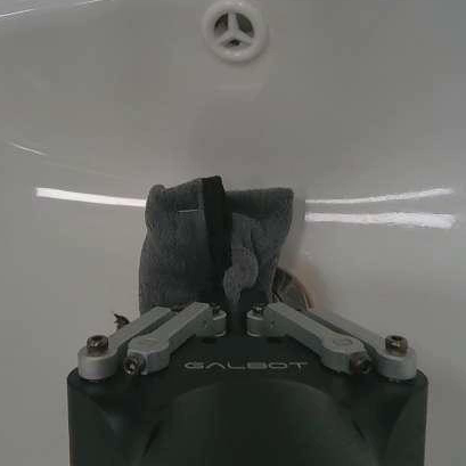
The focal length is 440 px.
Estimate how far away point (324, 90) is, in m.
0.19
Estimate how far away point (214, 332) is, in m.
0.15
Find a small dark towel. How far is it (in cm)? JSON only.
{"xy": [212, 244], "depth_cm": 18.3}
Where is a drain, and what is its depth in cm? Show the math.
Pixel: (233, 26)
Endpoints: (203, 30), (266, 30)
Apparent size = 266 - 203 = 63 px
Real size ≈ 2.8 cm
Depth = focal length * real size / apparent size = 440 * 2.8 / 63 = 19.6 cm
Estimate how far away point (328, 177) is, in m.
0.20
